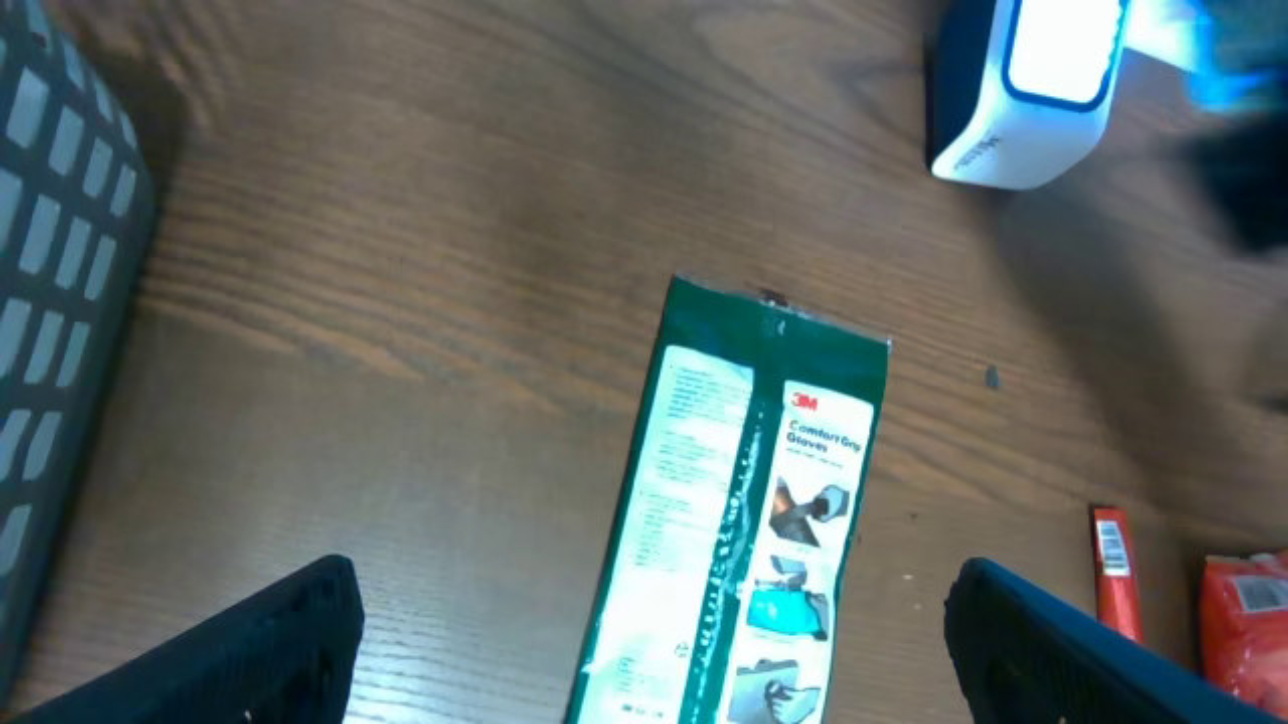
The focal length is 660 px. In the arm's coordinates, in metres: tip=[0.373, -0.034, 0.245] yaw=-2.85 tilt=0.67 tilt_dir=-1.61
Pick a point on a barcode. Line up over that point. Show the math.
Barcode: pixel (1115, 564)
Where the gripper would land: (525, 506)
Gap right in the image ≈ 0.365 m
Gap up in the image ≈ -0.037 m
Image right, in the arm's axes = (cos(yaw), sin(yaw)) = (cos(-2.85), sin(-2.85)) = (-0.958, -0.287)
Image up, in the arm's axes = (-sin(yaw), cos(yaw)) = (0.287, -0.958)
Move = gap right × image right + gap up × image up = 0.365 × (-0.958, -0.287) + (-0.037) × (0.287, -0.958) = (-0.360, -0.069) m
New position = tip + move = (0.373, -0.034) + (-0.360, -0.069) = (0.013, -0.103) m
Distance to move = √((-0.360)² + (-0.069)²) = 0.367 m
Already lined up (within 0.02 m)? 0.367 ≥ 0.02, so no
